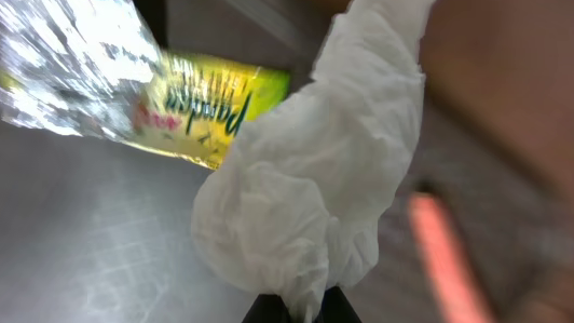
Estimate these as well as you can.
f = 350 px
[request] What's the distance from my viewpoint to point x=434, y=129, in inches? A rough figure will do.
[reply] Somewhere near 9 in.
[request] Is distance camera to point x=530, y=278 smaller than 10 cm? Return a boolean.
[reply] false
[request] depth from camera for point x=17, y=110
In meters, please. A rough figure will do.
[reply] Its depth is about 0.17 m.
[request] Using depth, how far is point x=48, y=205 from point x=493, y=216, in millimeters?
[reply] I'd say 285 mm.
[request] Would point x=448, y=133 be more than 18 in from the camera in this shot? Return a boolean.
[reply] false
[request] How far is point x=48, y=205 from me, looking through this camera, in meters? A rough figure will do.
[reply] About 0.20 m.
